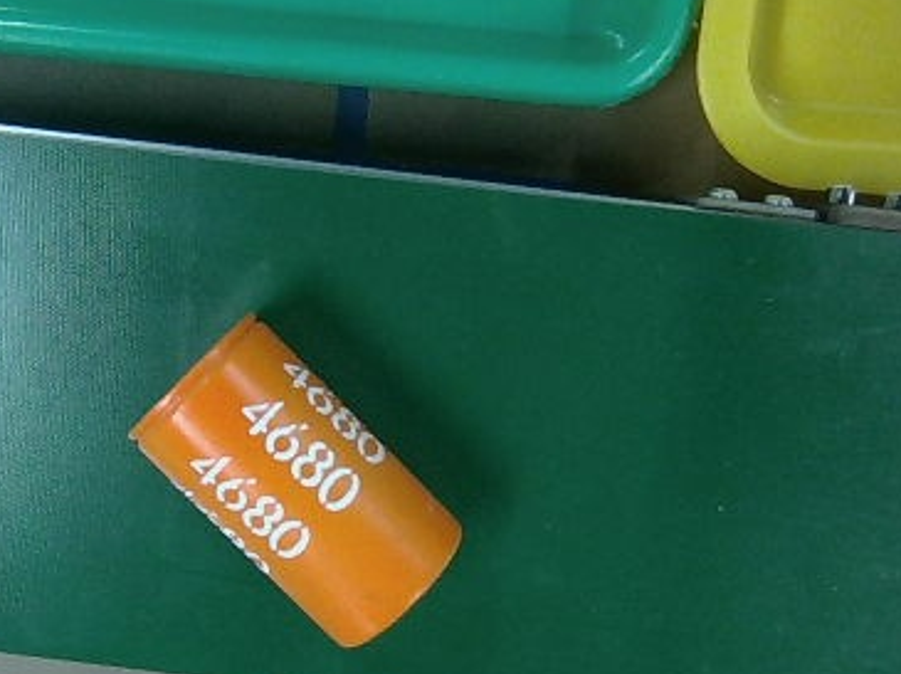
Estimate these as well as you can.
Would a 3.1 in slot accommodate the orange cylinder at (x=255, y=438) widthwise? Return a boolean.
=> true
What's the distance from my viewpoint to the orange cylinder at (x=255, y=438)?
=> 28.7 cm
